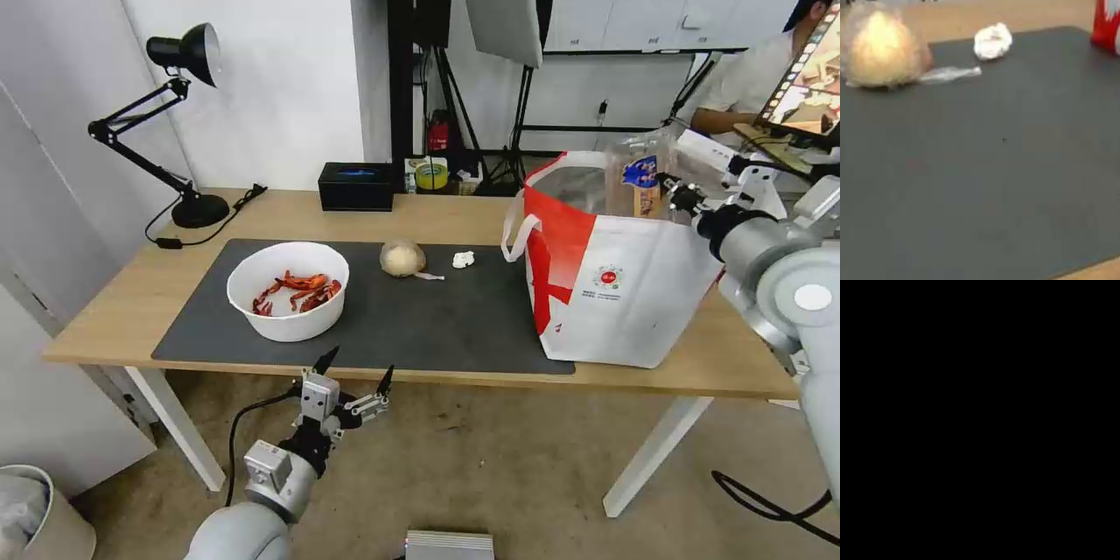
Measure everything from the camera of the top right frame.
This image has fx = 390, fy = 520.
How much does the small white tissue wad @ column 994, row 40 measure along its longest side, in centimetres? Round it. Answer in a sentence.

Measured end to end, the small white tissue wad @ column 994, row 40 is approximately 5 cm.

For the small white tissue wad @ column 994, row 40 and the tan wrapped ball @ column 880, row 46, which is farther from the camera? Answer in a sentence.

Depth comparison of the small white tissue wad @ column 994, row 40 and the tan wrapped ball @ column 880, row 46: the farther is the small white tissue wad.

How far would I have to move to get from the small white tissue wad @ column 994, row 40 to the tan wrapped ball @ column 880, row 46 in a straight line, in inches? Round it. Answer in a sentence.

The actual distance between the small white tissue wad @ column 994, row 40 and the tan wrapped ball @ column 880, row 46 is close to 6 in.

